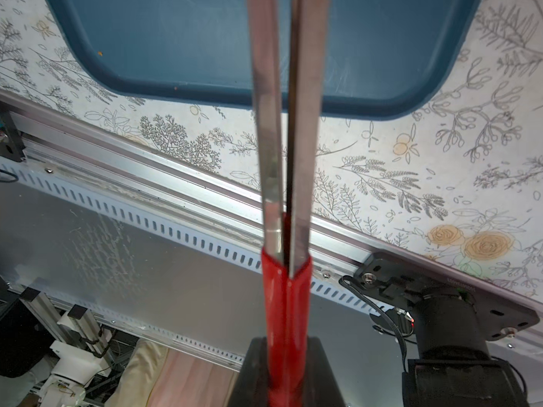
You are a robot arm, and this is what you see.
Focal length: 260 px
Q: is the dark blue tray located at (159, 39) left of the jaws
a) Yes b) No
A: a
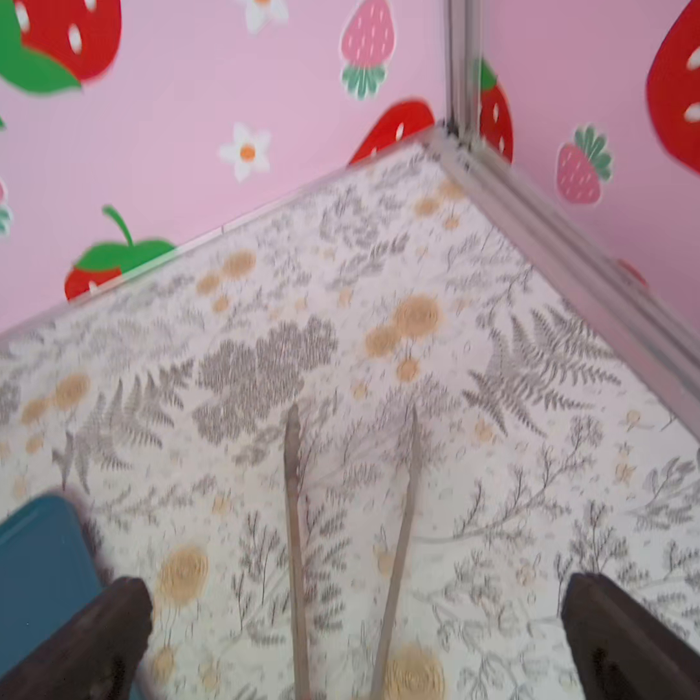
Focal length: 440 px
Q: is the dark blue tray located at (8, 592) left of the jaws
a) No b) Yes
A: b
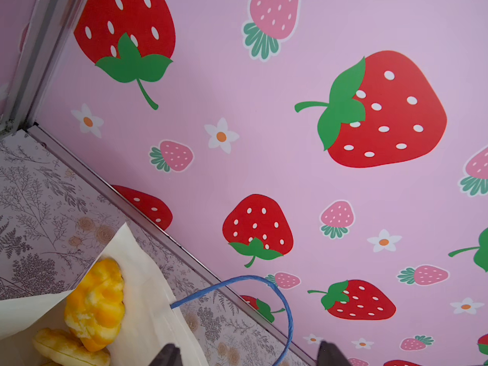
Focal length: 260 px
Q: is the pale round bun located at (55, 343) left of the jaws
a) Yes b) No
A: a
